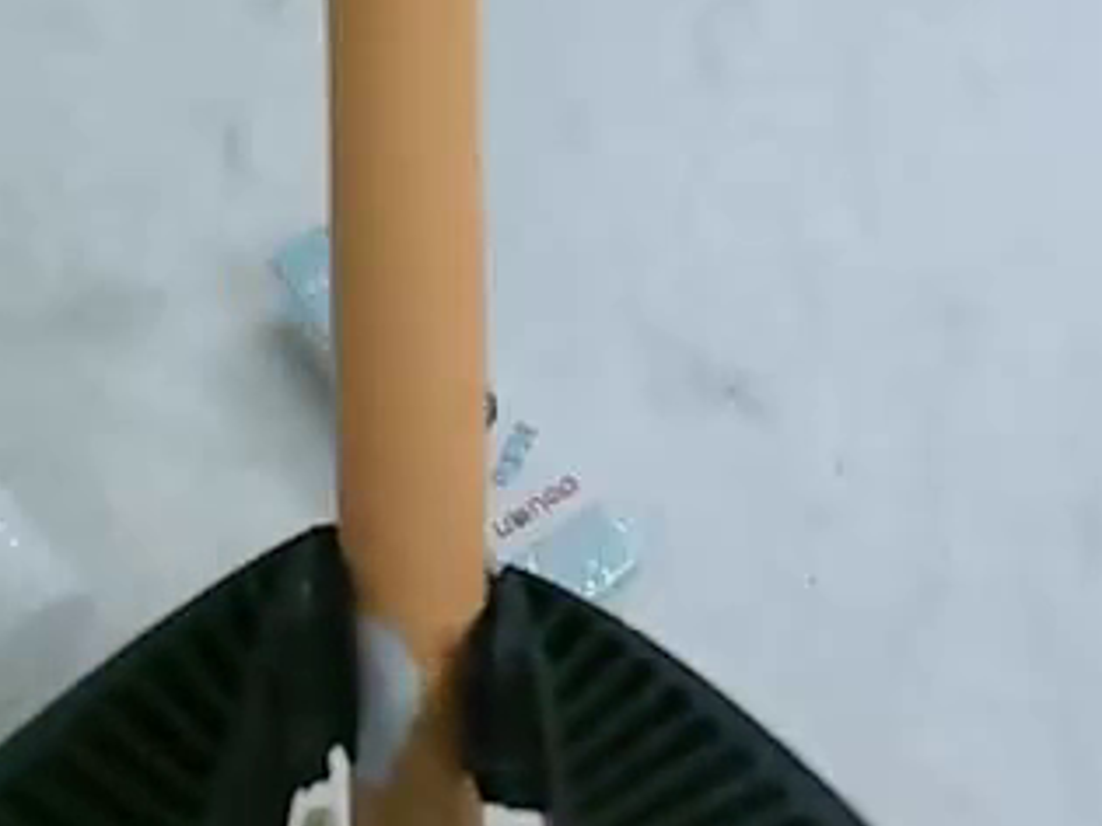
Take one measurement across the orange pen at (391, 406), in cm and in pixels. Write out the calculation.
Real size ≈ 1.2 cm
Edges: (338, 407), (489, 405)
Size in the image = √((489 − 338)² + (407 − 405)²) = 151 px
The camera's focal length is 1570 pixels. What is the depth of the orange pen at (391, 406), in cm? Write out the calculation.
Distance = focal length × real size ÷ size in the image = 1570 × 1.2 ÷ 151 = 12.5 cm
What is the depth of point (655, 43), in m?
0.233
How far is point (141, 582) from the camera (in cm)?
18.9
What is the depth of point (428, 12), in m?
0.118
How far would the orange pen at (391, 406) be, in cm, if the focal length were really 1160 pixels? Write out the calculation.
Distance = focal length × real size ÷ size in the image = 1160 × 1.2 ÷ 151 = 9.2 cm
